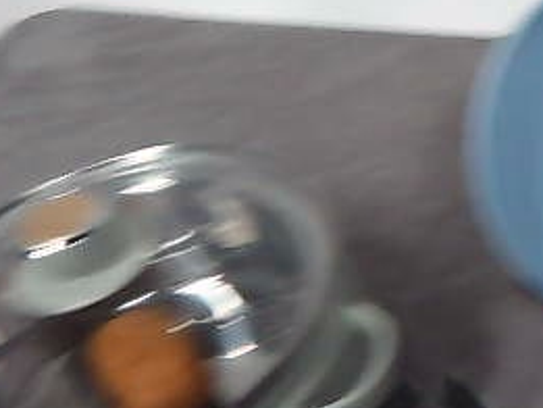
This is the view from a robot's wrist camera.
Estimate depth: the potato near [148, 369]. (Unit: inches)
approx. 20 inches
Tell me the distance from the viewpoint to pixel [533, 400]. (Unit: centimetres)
approx. 54 centimetres
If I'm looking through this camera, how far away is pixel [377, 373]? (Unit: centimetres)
approx. 44 centimetres
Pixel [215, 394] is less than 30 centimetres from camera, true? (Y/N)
N
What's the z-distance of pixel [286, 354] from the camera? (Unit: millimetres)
approx. 441 millimetres
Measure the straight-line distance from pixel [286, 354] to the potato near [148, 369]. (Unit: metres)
approx. 0.11 metres
